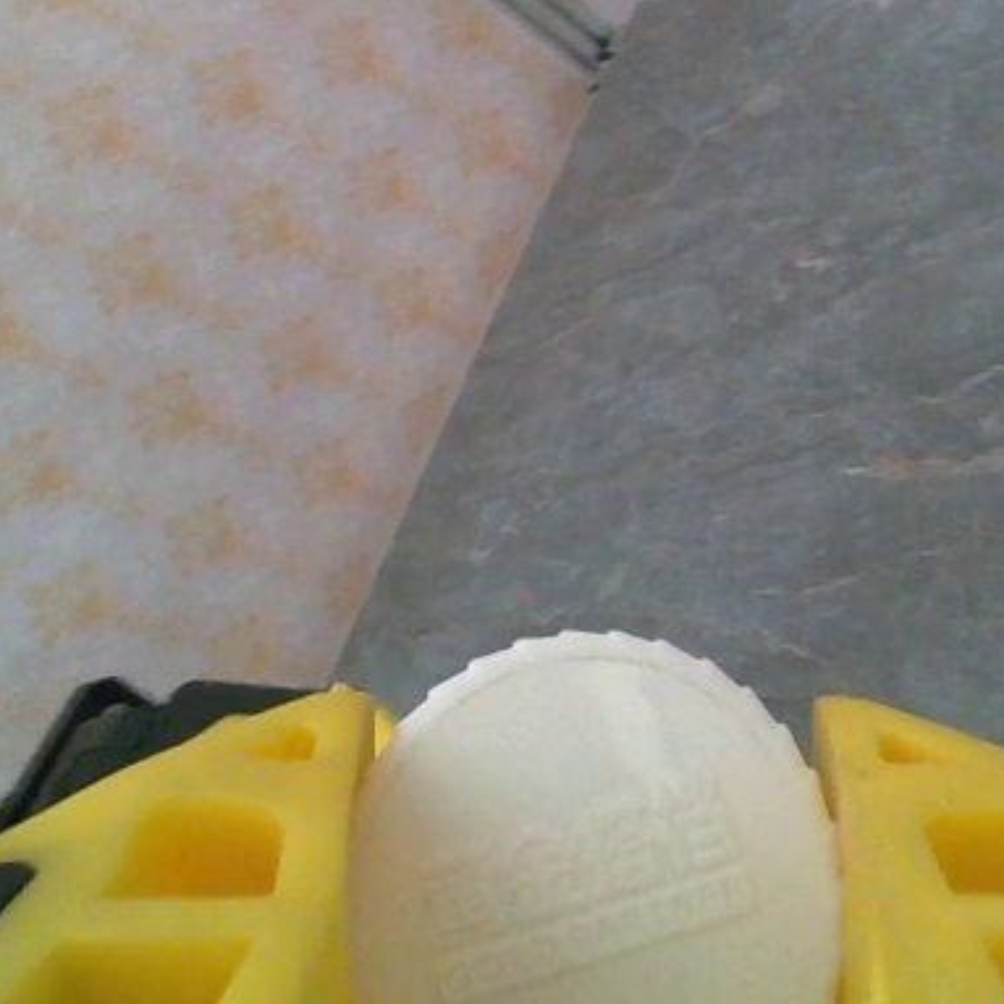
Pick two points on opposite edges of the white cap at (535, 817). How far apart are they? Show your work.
Physical size ≈ 3.3 cm
Edges: (357, 817), (824, 817)
Apparent size = 824 − 357 = 467 px
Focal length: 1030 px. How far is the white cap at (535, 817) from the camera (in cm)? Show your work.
Depth = focal length × physical size / apparent size = 1030 × 3.3 / 467 = 7.3 cm
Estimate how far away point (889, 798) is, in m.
0.072
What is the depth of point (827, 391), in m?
0.471
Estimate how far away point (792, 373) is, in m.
0.492
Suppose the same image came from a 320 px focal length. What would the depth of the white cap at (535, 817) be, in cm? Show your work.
Depth = focal length × physical size / apparent size = 320 × 3.3 / 467 = 2.3 cm
